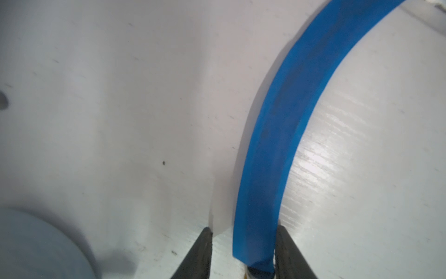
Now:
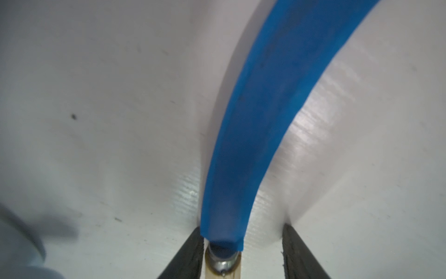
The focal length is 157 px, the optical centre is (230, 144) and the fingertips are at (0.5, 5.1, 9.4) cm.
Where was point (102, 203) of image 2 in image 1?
[165, 235]
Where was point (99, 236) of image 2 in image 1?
[154, 272]
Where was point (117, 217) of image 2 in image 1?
[173, 251]
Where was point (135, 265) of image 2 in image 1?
out of view
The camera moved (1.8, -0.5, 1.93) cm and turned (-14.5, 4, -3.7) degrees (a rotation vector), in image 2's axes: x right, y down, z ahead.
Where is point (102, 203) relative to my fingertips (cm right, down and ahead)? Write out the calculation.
In image 1: (165, 235)
Lens distortion: small
With the camera's turn undone = (165, 235) rotated by (14.5, -4, 3.7) degrees = (155, 186)
Disparity in x = 155 - 102 = 53 px
Pixels from centre = 155 - 230 = -75 px
Depth = (focal length × move right - pixels from centre × move ahead) / disparity = (157 × 1.8 - (-75) × 1.93) / 53 = (282.6 - (-144.75)) / 53 = 427.35 / 53 = 8.1 cm
Right of the camera ≈ -6.7 cm
Down from the camera ≈ 2.8 cm
From the fingertips = (right, down, depth) - fingertips = (-6.7, 2.8, 8.1) - (0.5, 5.1, 9.4) = (-7.2, -2.3, -1.3) cm
Between the fingers? no
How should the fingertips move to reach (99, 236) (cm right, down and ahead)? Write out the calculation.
In image 1: (154, 272)
Lens distortion: small
With the camera's turn undone = (154, 272) rotated by (14.5, -4, 3.7) degrees = (146, 215)
Disparity in x = 146 - 99 = 47 px
Pixels from centre = 146 - 230 = -84 px
Depth = (focal length × move right - pixels from centre × move ahead) / disparity = (157 × 1.8 - (-84) × 1.93) / 47 = (282.6 - (-162.12)) / 47 = 444.72 / 47 = 9.5 cm
Right of the camera ≈ -8.0 cm
Down from the camera ≈ 5.2 cm
From the fingertips = (right, down, depth) - fingertips = (-8.0, 5.2, 9.5) - (0.5, 5.1, 9.4) = (-8.5, 0.1, 0.1) cm
Between the fingers? no
